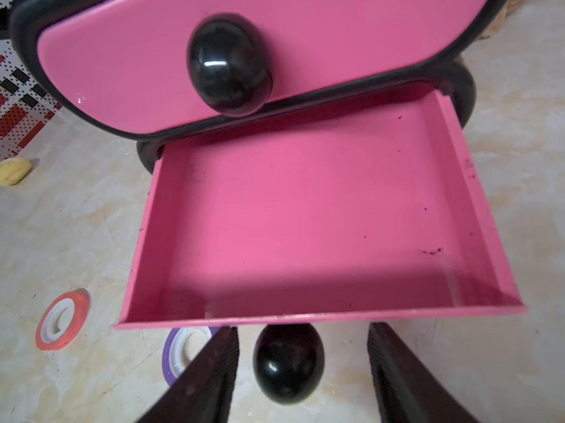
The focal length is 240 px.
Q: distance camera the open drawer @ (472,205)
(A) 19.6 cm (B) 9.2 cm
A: (B) 9.2 cm
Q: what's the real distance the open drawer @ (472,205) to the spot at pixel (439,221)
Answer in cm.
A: 2.1 cm
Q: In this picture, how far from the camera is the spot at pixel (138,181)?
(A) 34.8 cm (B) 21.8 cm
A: (A) 34.8 cm
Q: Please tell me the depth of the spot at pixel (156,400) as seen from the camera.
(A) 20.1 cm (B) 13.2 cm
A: (A) 20.1 cm
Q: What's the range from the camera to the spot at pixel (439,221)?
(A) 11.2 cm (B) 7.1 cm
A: (A) 11.2 cm
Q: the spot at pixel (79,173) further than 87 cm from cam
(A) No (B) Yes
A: (A) No
